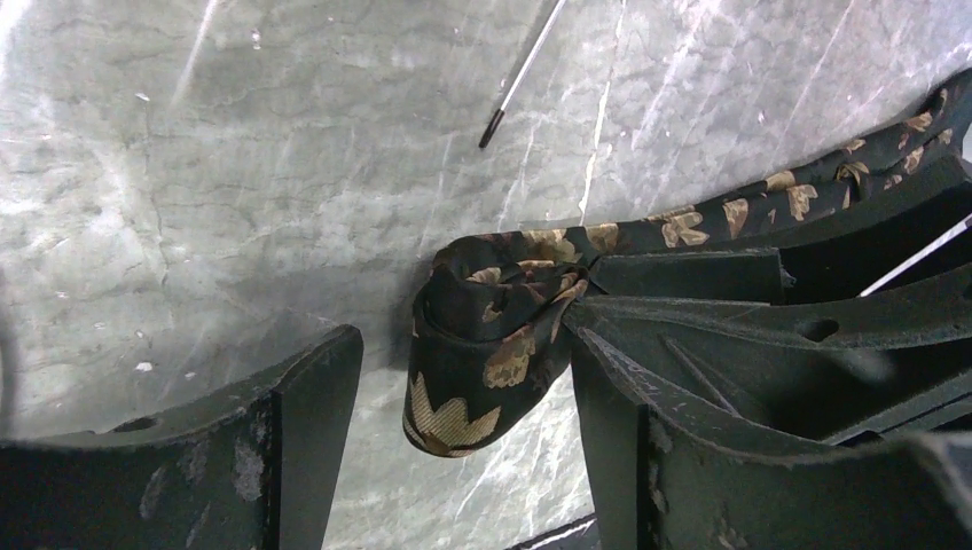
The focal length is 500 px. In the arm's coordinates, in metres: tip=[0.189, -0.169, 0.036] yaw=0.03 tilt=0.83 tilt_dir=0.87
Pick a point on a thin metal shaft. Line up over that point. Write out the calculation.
Thin metal shaft: at (956, 229)
Where the gripper would land: (464, 336)
Offset right in the image ~ 0.120 m
Offset up in the image ~ 0.032 m
Image right, in the arm's axes = (cos(yaw), sin(yaw)) = (cos(0.03), sin(0.03)) = (1.000, 0.030)
Image up, in the arm's axes = (-sin(yaw), cos(yaw)) = (-0.030, 1.000)
Move = offset right * image right + offset up * image up = 0.120 * (1.000, 0.030) + 0.032 * (-0.030, 1.000) = (0.119, 0.036) m
New position = tip + move = (0.189, -0.169) + (0.119, 0.036) = (0.308, -0.133) m
Length of the move = sqrt(0.119**2 + 0.036**2) = 0.124 m
Already lined up (within 0.02 m)? 0.124 >= 0.02, so no
